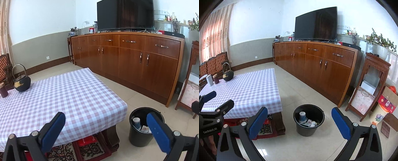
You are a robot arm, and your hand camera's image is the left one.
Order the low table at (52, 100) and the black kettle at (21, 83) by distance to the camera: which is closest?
low table
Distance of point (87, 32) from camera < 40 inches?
No
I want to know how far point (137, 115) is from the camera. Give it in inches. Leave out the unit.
25.0
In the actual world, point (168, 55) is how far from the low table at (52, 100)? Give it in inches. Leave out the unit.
39.4
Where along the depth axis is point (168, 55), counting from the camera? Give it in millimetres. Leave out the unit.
737
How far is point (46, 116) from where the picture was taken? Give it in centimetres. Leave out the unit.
33.2
